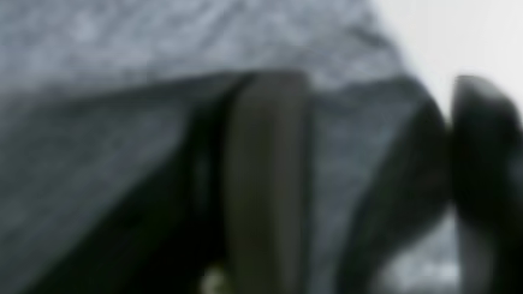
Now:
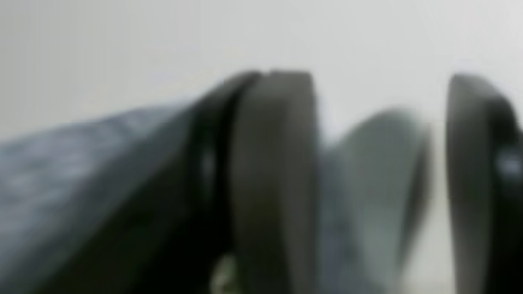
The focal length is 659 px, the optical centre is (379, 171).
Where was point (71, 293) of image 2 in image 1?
on the gripper
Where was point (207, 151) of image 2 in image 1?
on the gripper
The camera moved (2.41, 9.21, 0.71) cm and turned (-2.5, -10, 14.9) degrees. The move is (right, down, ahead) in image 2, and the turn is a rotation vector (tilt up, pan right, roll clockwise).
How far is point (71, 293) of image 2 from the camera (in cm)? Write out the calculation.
Same point in image 1: it moves with the camera, so can't triangulate
Estimated depth ≈ 6.9 cm
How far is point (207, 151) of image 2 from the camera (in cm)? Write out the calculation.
Same point in image 1: it moves with the camera, so can't triangulate
Estimated depth ≈ 8.8 cm
